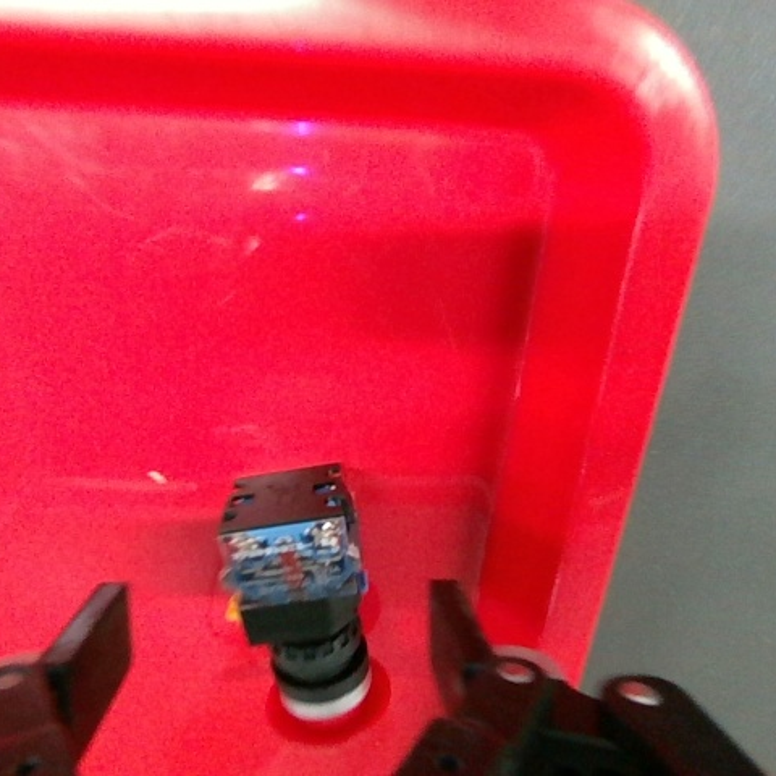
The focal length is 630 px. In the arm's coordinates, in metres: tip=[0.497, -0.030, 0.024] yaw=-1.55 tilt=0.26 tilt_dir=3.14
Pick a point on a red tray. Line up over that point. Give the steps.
Red tray: at (138, 254)
Going straight down, the gripper lands at: (281, 625)
Gap right in the picture ~ -0.034 m
Gap up in the picture ~ 0.094 m
Picture right, in the arm's axes = (cos(yaw), sin(yaw)) = (cos(-1.55), sin(-1.55)) = (0.021, -1.000)
Picture up, in the arm's axes = (-sin(yaw), cos(yaw)) = (1.000, 0.021)
Move = gap right * picture right + gap up * picture up = -0.034 * (0.021, -1.000) + 0.094 * (1.000, 0.021) = (0.093, 0.036) m
Target = tip + move = (0.497, -0.030) + (0.093, 0.036) = (0.590, 0.006) m
Distance to move = sqrt(0.093**2 + 0.036**2) = 0.100 m
Lined up before the move (within 0.02 m)? 0.100 >= 0.02, so no
